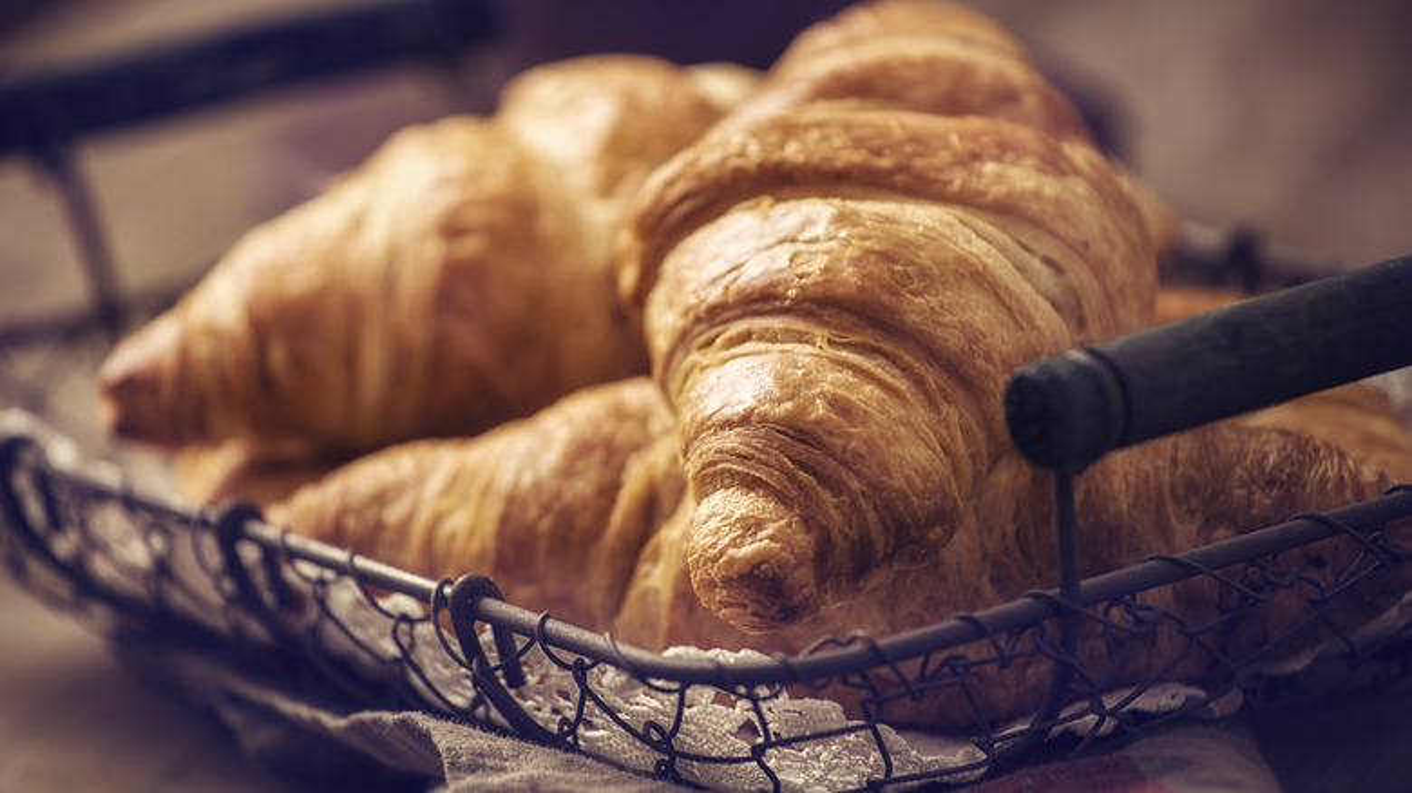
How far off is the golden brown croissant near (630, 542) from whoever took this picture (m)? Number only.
0.228
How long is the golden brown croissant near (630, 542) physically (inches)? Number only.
5.5
